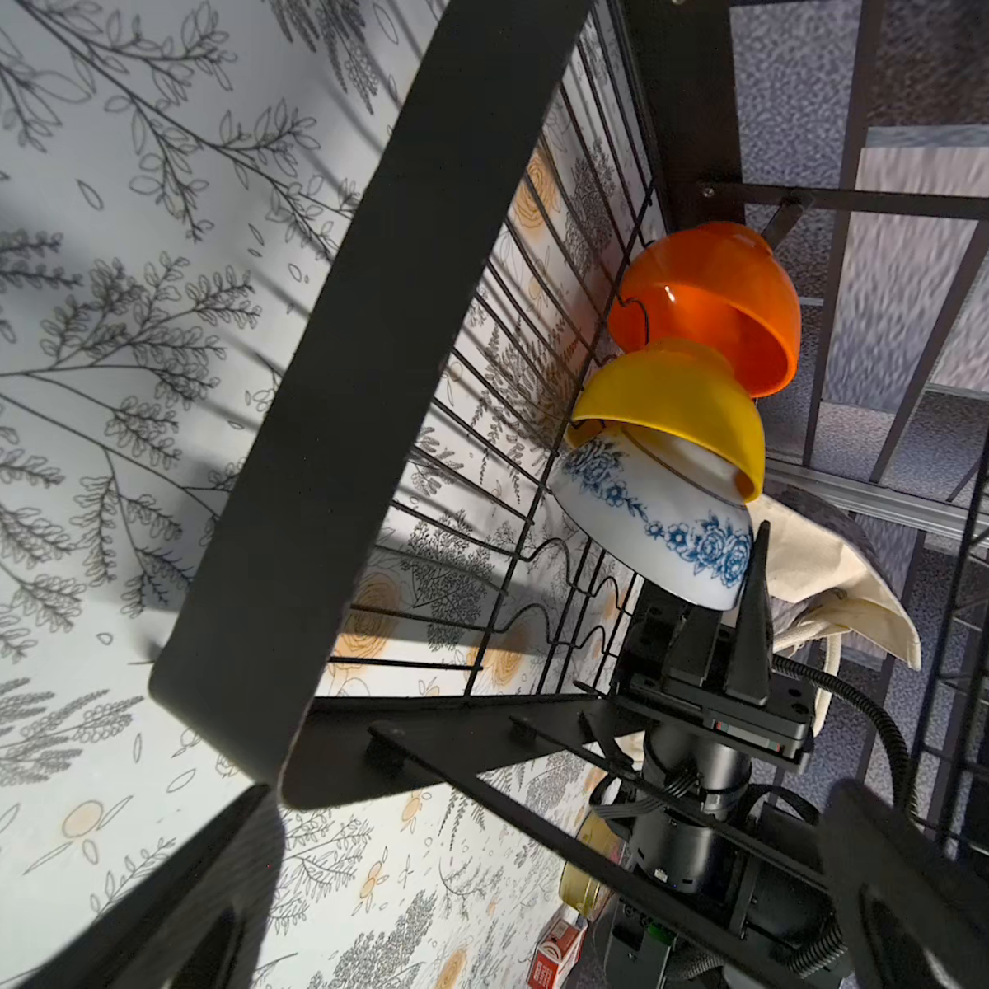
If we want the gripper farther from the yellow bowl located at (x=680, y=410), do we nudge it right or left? Left.
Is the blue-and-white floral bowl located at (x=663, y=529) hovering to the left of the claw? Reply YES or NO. NO.
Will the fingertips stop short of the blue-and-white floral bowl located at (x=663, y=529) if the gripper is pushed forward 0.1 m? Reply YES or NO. YES.
